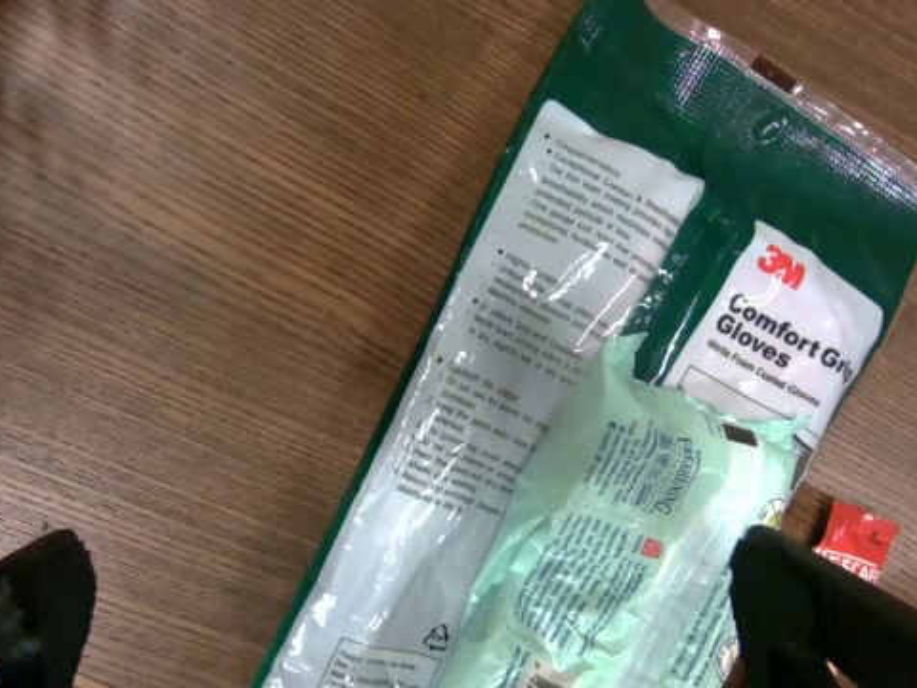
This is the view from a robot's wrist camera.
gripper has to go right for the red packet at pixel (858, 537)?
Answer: yes
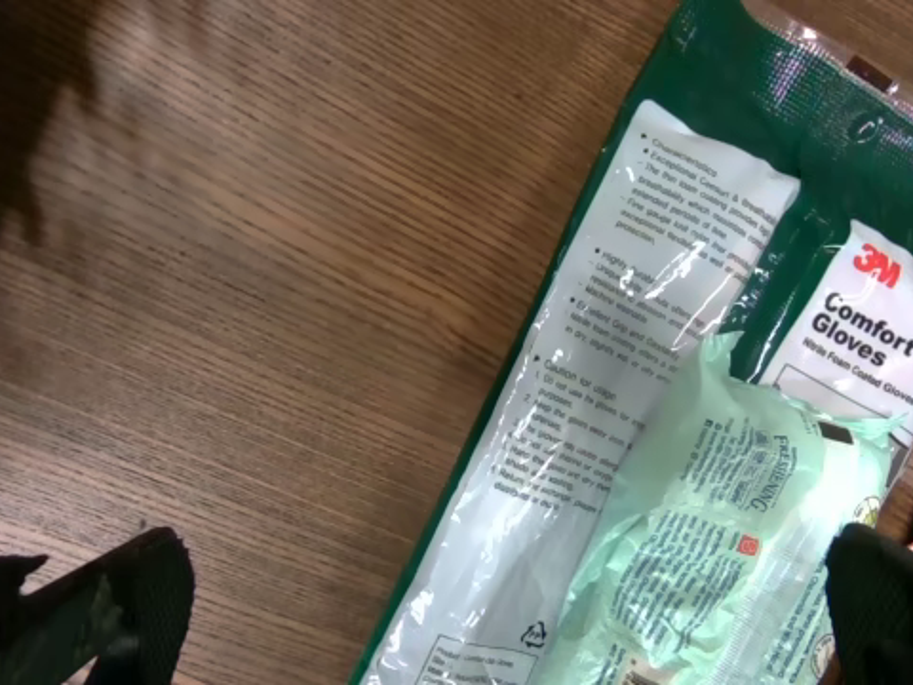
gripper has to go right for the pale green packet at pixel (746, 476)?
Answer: yes
